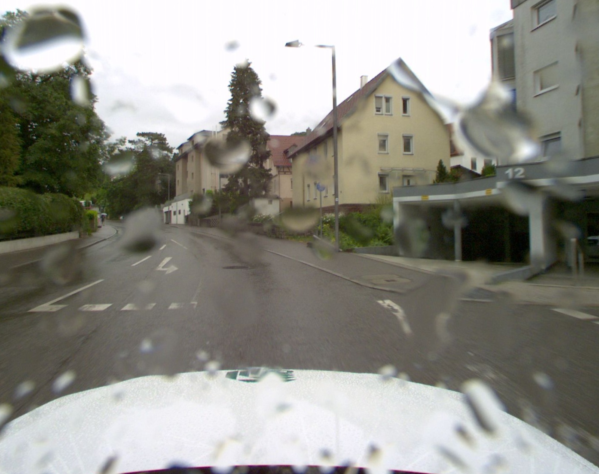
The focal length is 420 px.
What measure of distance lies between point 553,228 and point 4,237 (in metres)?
20.3

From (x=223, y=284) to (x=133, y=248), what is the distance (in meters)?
13.0

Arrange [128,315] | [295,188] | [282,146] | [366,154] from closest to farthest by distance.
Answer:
[128,315]
[366,154]
[295,188]
[282,146]

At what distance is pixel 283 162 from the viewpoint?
4853cm

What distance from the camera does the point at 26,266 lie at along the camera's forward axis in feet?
42.4

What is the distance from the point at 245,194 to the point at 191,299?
33.6 metres

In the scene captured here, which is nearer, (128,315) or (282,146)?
(128,315)

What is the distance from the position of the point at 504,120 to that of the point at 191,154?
180 feet

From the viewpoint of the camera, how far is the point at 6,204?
14.5 meters

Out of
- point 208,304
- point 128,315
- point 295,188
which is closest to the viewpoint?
point 128,315

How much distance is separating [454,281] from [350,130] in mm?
22882

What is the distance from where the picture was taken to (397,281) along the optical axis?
906 centimetres

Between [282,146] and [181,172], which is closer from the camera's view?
[282,146]

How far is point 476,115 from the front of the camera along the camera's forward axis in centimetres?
6471

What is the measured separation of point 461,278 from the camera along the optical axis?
9.60 m

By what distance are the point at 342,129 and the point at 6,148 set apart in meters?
20.9

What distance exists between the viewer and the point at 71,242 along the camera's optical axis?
23039 millimetres

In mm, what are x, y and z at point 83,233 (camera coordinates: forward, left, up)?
(26291, 14470, 202)

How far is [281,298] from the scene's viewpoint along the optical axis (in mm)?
7737

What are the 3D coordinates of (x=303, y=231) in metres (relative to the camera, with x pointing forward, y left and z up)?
(24.53, -0.07, 0.34)

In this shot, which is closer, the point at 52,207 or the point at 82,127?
the point at 52,207

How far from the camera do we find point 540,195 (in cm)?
1372

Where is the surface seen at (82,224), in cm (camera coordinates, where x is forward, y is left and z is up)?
(2523, 1397, 76)
